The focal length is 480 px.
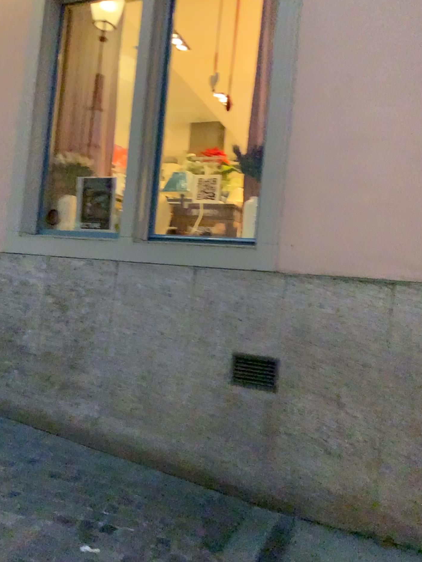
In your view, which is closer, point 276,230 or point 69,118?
point 276,230

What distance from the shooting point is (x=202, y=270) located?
3.14 meters

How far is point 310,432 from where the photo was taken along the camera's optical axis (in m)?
2.80

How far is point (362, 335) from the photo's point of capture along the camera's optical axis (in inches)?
108

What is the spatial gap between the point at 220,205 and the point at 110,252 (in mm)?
1208

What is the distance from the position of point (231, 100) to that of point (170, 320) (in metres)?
1.86

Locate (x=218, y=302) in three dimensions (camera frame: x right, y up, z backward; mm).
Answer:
(48, -137, -3083)

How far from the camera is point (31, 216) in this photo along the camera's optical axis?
12.5ft

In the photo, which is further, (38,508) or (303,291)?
(303,291)

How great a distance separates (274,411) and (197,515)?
28.4 inches

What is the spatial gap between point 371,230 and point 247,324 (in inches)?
36.8

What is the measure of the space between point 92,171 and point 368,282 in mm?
2583

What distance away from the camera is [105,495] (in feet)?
8.81

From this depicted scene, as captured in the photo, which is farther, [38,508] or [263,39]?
[263,39]

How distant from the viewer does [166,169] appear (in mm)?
4108

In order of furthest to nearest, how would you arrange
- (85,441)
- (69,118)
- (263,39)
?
(69,118) → (263,39) → (85,441)

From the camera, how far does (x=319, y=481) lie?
2754 millimetres

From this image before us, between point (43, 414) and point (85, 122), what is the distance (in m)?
2.49

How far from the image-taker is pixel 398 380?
265 cm

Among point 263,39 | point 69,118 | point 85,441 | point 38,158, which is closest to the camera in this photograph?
point 85,441

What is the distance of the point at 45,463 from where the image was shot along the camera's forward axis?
9.69 feet

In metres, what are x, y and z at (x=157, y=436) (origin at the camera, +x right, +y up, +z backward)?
(-0.35, -1.03, -3.16)

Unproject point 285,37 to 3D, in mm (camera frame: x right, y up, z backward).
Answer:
(483, 1576, -3046)
